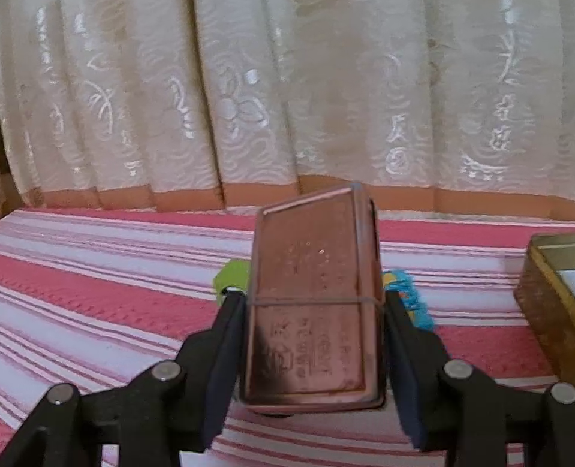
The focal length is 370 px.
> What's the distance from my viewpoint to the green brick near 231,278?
10.4 inches
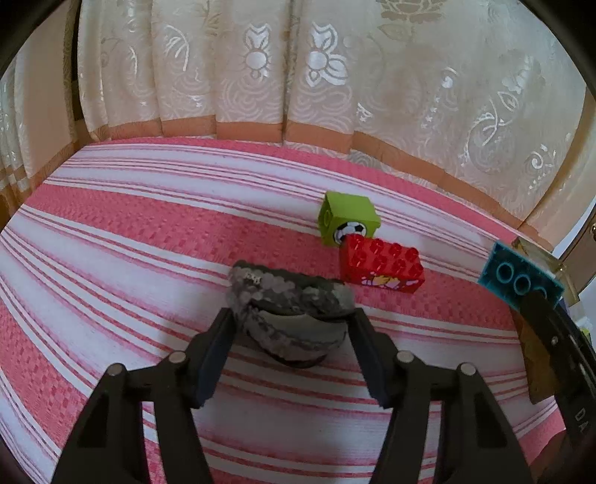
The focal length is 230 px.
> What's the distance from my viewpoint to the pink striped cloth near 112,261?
5.3 inches
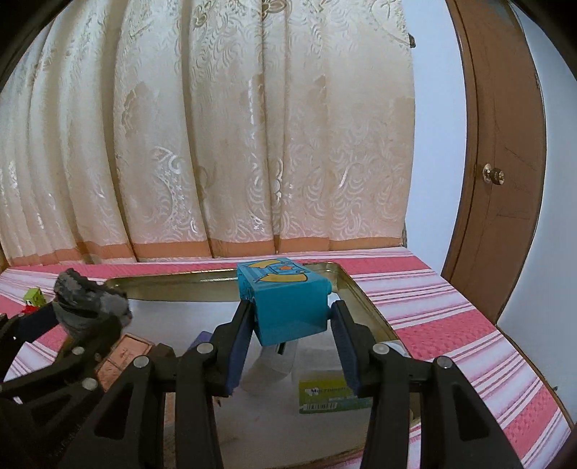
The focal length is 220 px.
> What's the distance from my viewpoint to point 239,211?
13.5 inches
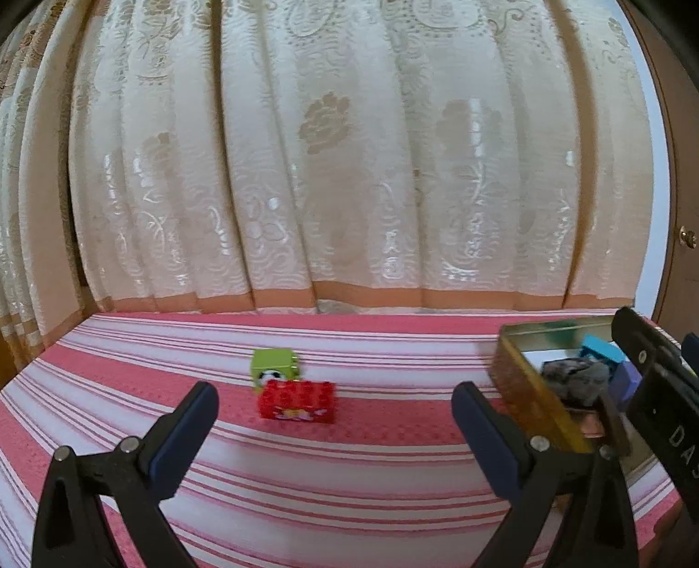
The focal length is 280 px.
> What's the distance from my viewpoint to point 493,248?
14.2 inches
